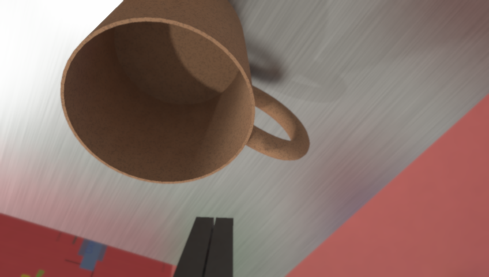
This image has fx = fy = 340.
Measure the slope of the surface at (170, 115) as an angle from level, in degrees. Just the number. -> 89
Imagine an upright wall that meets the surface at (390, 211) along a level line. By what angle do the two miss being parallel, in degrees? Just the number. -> 90
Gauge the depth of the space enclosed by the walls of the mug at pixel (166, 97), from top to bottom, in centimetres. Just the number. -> 6.9
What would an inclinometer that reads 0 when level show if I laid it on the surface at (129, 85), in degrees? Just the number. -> 89
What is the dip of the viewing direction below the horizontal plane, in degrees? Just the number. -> 55
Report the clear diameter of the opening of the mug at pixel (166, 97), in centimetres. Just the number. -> 7.1
